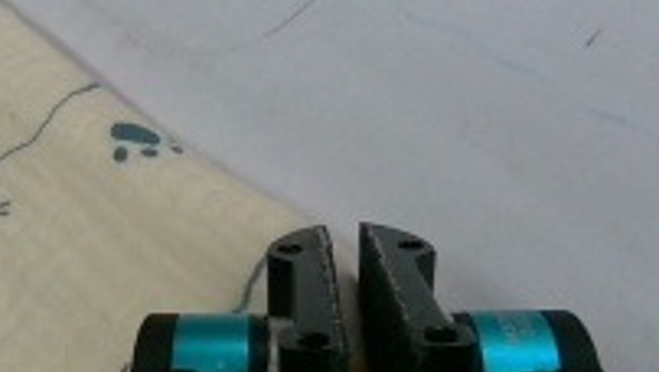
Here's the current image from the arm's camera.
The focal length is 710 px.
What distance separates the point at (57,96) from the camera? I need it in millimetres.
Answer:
Depth: 160 millimetres.
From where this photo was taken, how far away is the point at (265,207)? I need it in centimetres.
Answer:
Somewhere near 12.9 centimetres.
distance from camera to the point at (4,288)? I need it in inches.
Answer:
Around 5.2 inches.
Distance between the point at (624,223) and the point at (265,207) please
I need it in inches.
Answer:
Straight line: 2.4 inches.
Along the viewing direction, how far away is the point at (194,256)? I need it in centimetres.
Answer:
Roughly 11.9 centimetres.
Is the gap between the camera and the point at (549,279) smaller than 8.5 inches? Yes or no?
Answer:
Yes
